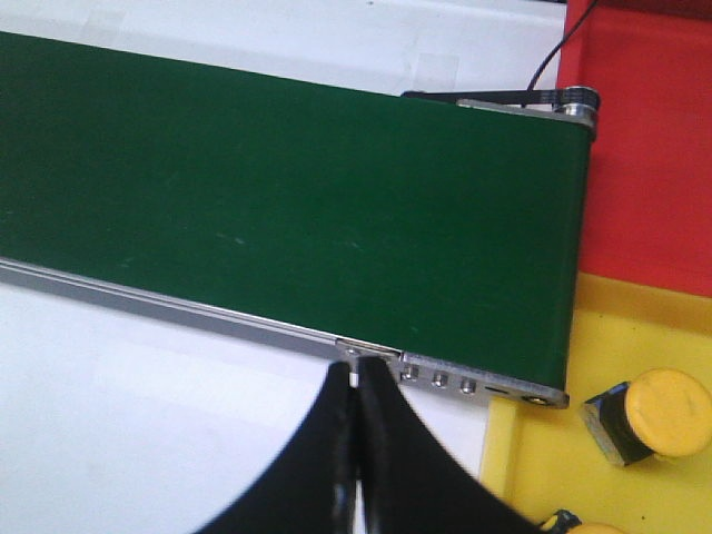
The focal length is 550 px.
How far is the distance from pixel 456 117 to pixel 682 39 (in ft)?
0.731

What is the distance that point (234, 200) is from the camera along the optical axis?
307mm

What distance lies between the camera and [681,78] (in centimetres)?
39.8

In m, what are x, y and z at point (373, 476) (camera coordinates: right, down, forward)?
(0.003, 0.032, 0.080)

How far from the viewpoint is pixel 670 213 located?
0.360 meters

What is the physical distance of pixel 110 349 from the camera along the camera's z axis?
1.149ft

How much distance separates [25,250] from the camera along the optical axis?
0.992 feet

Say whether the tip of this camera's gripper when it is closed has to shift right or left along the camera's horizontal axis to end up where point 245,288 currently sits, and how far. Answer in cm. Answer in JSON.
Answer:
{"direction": "left", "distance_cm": 5.9}

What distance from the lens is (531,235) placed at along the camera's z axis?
28.7 cm

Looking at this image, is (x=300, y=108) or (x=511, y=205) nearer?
(x=511, y=205)

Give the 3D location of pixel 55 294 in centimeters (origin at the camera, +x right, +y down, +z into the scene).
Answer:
(-19.8, 2.7, 36.8)

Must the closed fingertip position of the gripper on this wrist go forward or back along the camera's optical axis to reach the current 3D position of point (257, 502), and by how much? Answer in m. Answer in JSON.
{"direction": "back", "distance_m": 0.049}

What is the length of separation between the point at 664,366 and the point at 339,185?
217 millimetres

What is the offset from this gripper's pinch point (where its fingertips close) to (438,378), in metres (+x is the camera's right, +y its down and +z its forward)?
(0.040, 0.029, 0.154)

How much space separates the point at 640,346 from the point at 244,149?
0.261 metres

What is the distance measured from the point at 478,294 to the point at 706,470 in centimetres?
16.5

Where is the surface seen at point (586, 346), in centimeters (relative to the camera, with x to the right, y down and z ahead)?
(14.1, 5.5, 33.0)

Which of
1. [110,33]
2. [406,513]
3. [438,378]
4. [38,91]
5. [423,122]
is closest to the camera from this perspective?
[406,513]

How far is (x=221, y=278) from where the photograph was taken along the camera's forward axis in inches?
11.38

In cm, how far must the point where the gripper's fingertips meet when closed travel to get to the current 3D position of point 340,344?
15.9

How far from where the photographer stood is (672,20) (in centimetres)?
41.7

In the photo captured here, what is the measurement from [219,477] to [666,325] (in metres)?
0.277

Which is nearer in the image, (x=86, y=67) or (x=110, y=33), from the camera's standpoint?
(x=86, y=67)

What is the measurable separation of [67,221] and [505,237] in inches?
9.46

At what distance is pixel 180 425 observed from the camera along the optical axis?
32.9cm

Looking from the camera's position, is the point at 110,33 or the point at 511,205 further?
the point at 110,33

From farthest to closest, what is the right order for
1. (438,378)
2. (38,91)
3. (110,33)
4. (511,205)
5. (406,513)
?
(110,33)
(38,91)
(511,205)
(438,378)
(406,513)
